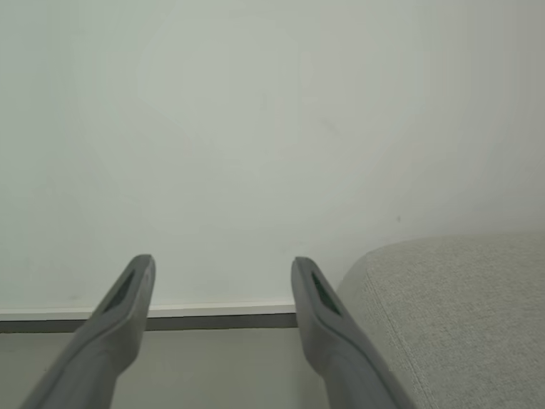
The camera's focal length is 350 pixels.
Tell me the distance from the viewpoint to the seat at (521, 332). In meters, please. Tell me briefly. Relative to the camera, the seat at (521, 332) sits at a depth of 0.268 metres.
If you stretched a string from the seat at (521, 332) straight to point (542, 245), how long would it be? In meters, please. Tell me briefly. Straight-line distance, the seat at (521, 332) to point (542, 245): 0.137 metres.
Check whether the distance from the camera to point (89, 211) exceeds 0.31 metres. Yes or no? yes
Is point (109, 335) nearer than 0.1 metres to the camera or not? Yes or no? yes
